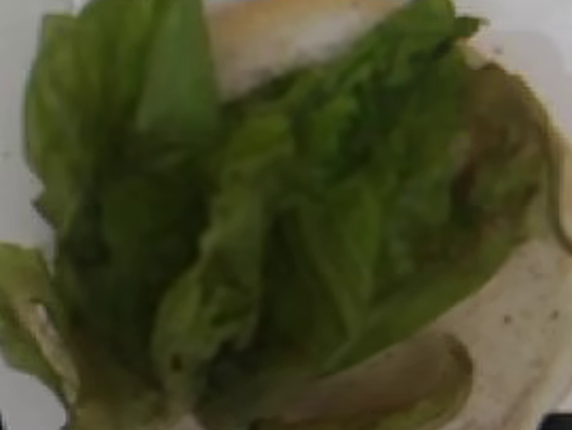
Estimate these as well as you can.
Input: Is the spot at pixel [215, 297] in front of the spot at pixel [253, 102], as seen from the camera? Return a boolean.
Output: true
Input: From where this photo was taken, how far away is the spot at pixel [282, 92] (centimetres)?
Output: 15.5 centimeters
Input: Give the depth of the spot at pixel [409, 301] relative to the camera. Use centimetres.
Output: 15.6 centimeters
